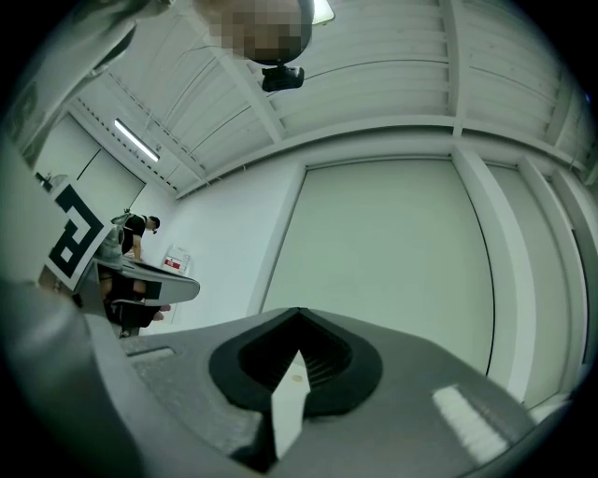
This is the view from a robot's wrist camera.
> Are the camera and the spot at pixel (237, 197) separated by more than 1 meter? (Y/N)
Y
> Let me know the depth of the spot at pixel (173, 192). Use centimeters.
It's roughly 280.8 centimeters from the lens.
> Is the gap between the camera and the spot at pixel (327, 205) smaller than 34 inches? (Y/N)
N
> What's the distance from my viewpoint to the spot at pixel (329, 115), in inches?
Roughly 45.7 inches.
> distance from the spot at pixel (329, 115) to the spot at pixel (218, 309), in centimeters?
That's roughly 204.4 centimeters.
